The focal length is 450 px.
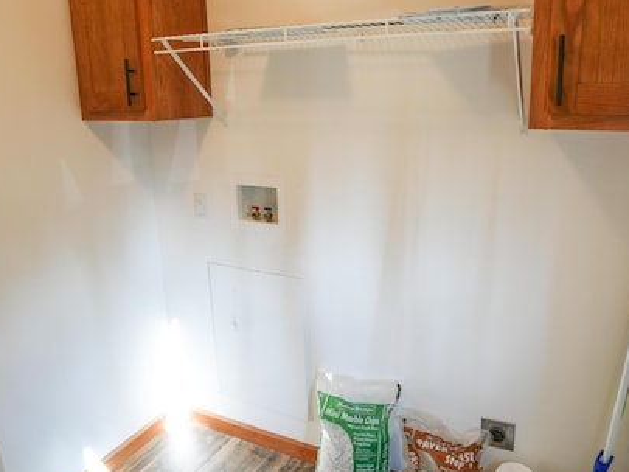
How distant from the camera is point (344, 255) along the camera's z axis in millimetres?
1833

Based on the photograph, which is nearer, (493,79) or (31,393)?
(493,79)

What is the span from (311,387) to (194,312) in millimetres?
695

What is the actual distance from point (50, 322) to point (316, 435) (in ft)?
4.02

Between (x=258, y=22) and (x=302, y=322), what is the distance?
125cm

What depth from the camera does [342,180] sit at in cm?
175

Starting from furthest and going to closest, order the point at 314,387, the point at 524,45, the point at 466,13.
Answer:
the point at 314,387 > the point at 524,45 > the point at 466,13

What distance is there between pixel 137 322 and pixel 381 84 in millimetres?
1622

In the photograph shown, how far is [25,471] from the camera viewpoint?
1.93 metres

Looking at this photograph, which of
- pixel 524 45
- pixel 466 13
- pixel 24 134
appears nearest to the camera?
pixel 466 13

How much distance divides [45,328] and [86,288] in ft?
0.70

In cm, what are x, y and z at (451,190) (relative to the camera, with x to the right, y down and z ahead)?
(49, -16, 155)

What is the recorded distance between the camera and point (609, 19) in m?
0.92

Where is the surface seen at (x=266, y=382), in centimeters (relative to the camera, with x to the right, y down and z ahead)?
(-21, 68, 220)

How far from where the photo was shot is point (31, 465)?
195 cm

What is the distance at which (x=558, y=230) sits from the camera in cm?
142

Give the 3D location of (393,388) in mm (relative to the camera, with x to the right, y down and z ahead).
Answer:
(325, 607, 1838)

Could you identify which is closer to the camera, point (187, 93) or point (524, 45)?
point (524, 45)

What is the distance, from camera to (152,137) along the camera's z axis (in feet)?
7.14

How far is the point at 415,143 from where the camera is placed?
5.17ft

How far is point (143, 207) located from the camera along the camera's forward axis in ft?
7.36

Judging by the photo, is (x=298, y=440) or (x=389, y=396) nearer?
(x=389, y=396)

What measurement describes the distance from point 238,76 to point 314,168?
505mm
